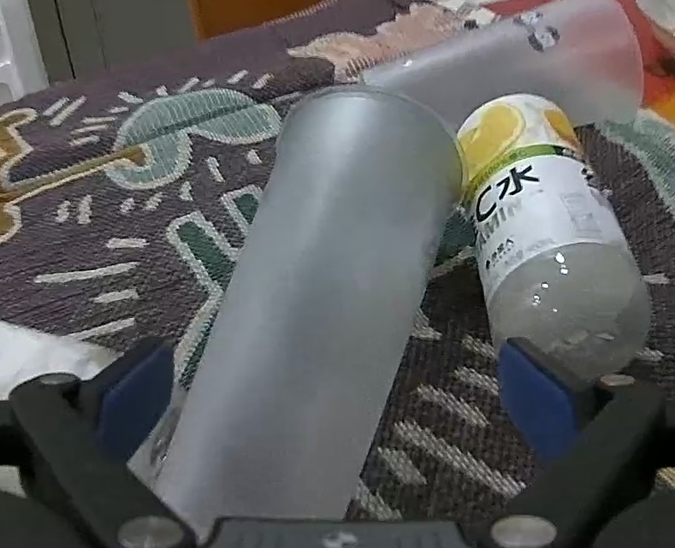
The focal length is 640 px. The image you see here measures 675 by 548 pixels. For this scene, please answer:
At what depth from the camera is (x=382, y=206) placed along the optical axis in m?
0.237

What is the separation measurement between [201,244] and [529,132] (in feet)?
0.551

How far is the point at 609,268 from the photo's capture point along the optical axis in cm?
21.4

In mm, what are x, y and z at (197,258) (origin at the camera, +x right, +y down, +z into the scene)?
(-69, -7, 310)

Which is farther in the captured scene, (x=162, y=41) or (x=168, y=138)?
(x=162, y=41)

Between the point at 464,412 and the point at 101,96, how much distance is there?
14.38 inches

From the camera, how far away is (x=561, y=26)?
0.317 m

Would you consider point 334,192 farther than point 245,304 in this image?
Yes

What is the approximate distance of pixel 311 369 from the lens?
7.76 inches

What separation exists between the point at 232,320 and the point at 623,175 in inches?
9.42

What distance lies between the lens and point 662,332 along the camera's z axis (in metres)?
0.253

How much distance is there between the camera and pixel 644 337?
224 mm

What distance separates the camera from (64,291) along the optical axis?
296 mm

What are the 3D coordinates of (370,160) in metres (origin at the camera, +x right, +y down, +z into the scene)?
(0.013, -0.044, 0.242)

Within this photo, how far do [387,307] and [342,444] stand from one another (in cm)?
5.5

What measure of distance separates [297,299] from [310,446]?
49 mm

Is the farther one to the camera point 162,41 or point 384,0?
point 162,41

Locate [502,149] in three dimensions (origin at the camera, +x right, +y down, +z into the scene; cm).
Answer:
(7.1, -5.3, 26.5)

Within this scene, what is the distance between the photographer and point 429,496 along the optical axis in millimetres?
215

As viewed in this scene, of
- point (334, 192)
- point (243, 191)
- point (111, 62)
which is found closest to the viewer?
point (334, 192)

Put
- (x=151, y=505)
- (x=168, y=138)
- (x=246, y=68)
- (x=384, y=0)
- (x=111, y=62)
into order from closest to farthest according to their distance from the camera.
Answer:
(x=151, y=505) → (x=168, y=138) → (x=246, y=68) → (x=384, y=0) → (x=111, y=62)

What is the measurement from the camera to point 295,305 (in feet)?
0.675

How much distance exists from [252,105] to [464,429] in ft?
0.871
